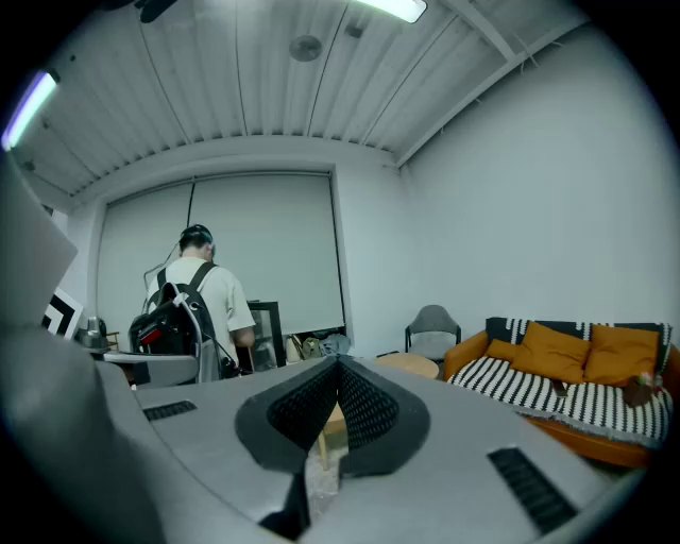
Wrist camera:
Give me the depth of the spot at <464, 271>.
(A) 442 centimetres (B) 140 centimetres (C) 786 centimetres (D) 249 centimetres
B
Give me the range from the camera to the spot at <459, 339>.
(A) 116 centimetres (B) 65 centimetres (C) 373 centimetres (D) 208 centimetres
A
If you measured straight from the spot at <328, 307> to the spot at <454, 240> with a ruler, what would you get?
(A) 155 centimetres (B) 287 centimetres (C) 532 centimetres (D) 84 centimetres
A
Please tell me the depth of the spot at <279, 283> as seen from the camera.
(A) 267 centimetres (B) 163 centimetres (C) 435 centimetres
B
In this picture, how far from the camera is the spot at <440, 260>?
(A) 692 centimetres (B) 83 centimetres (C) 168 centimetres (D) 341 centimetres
C
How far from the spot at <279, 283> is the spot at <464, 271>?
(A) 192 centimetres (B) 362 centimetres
A
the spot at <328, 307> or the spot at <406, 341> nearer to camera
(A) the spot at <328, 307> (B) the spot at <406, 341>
B
